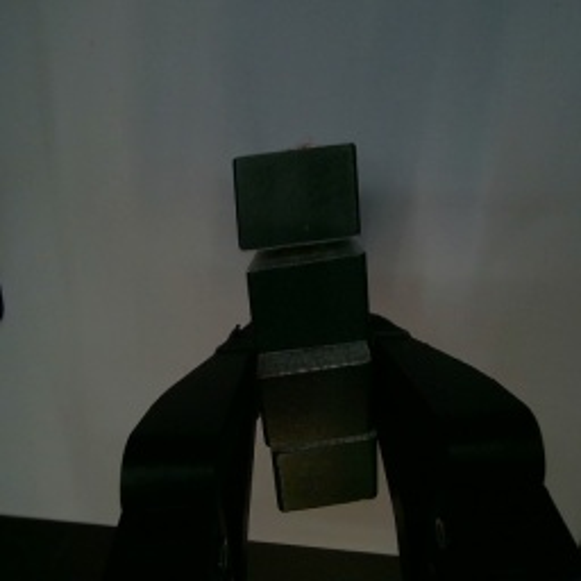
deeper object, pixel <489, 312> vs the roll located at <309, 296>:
Pixel <489, 312>.
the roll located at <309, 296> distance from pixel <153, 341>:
12.2 centimetres.
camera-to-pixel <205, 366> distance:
10.3 centimetres.
